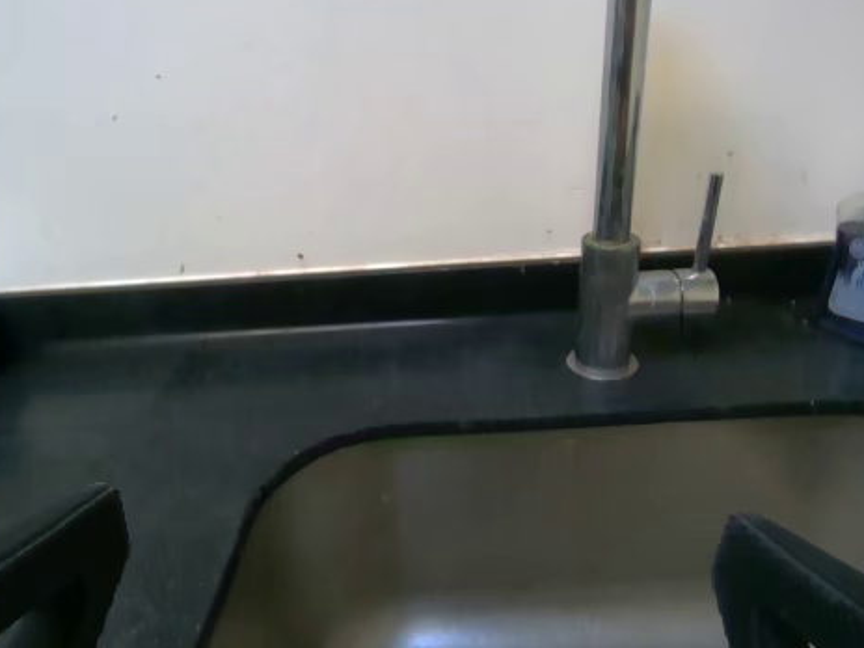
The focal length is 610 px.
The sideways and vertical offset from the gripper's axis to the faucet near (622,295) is 12.5 cm right and 9.9 cm down.
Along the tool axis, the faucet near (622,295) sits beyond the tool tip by 28.1 cm.
